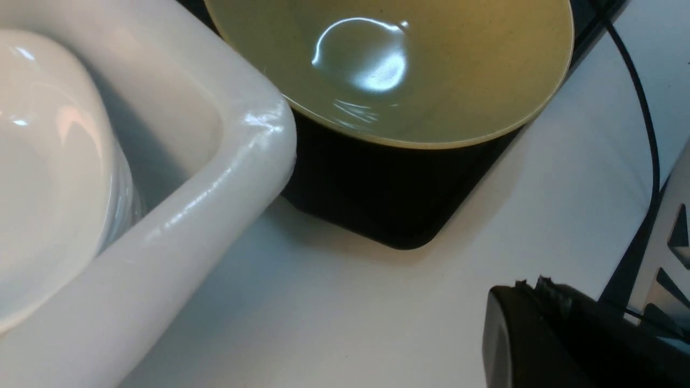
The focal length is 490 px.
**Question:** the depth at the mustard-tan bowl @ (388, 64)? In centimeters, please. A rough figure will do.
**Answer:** 35 centimeters

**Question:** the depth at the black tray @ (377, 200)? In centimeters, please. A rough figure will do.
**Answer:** 31 centimeters

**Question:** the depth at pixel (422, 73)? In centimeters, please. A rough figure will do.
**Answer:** 34 centimeters

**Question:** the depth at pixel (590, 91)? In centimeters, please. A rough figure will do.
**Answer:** 39 centimeters

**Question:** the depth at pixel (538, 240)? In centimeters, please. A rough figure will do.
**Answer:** 33 centimeters

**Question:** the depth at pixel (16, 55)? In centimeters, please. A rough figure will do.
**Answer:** 20 centimeters

